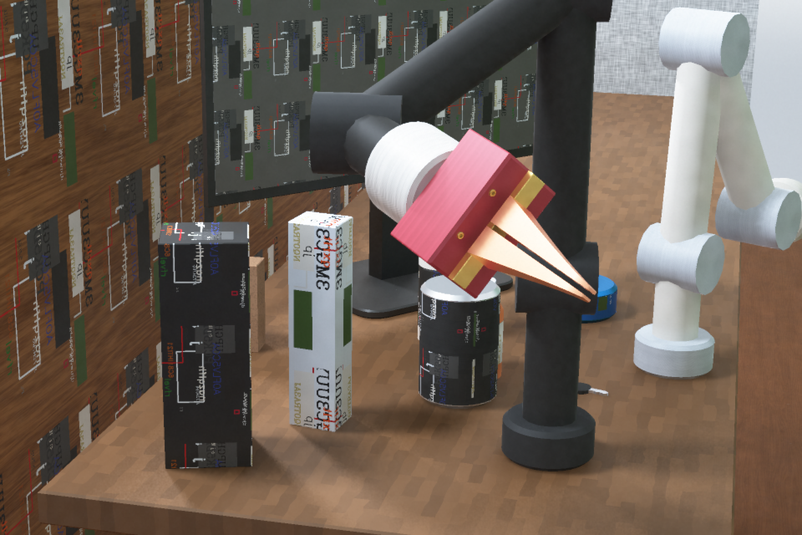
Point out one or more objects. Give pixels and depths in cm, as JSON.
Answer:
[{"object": "key", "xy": [588, 389], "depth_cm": 139.8}, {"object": "box", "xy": [205, 343], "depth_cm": 119.1}]

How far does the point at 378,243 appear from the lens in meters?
1.69

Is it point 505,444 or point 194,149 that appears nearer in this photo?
point 505,444

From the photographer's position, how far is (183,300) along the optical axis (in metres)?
1.18

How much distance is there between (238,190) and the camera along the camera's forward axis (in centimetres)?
153.7

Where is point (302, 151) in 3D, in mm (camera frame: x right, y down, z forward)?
(-105, -124, 1575)

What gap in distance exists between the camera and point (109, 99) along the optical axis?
164.4 cm

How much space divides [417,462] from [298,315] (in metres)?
0.17

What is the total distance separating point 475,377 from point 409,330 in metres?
0.23

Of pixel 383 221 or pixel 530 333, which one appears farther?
pixel 383 221

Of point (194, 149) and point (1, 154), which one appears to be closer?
point (1, 154)

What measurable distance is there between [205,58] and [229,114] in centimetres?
6.5

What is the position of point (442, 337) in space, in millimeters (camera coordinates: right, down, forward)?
(38, 64, 1335)

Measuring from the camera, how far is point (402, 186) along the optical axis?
97.7 cm

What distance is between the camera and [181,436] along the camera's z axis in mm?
1212

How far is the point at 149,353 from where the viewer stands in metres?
1.82

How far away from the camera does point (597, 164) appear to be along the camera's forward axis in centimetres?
234.4

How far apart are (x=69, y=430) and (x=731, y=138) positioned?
2.539 feet
